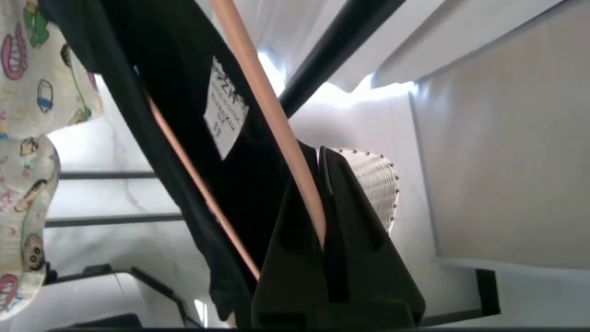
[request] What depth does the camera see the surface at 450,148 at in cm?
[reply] 117.1 cm.
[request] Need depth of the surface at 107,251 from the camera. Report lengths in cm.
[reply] 93.4 cm.
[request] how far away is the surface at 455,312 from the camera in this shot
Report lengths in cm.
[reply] 125.6 cm.
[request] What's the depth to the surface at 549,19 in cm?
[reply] 86.9 cm.
